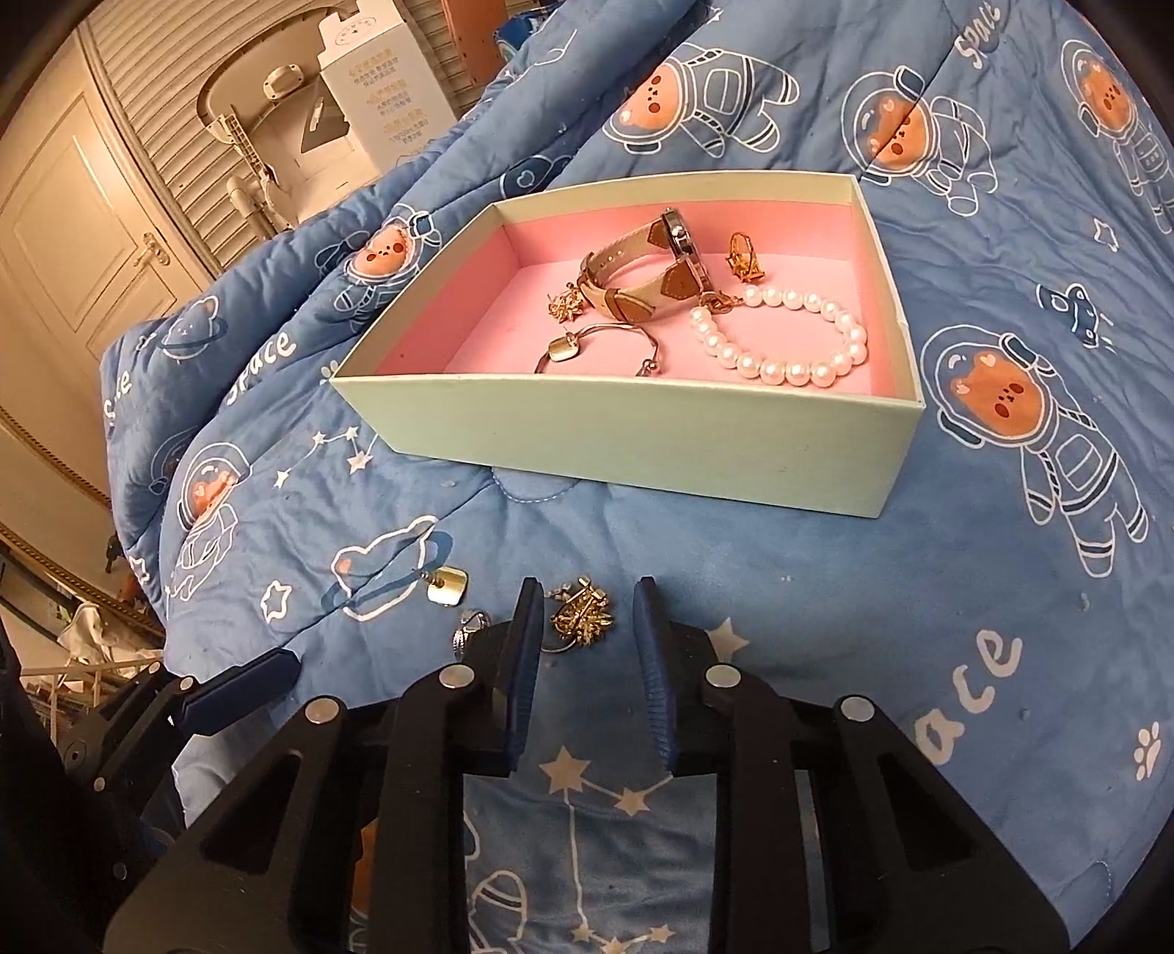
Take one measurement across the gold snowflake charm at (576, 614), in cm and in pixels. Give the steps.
Physical size ≈ 1.8 cm
Edge pixels: (554, 626), (608, 599)
Size in the image = √((608 − 554)² + (626 − 599)²) = 60 px
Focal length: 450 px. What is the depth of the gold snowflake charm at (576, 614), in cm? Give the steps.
Distance = focal length × physical size ÷ size in the image = 450 × 1.8 ÷ 60 = 13.5 cm
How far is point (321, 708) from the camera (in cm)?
6.3
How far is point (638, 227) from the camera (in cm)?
21.4
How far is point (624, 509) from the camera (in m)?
0.144
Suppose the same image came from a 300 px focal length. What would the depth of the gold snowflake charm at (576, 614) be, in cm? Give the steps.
Distance = focal length × physical size ÷ size in the image = 300 × 1.8 ÷ 60 = 9.0 cm
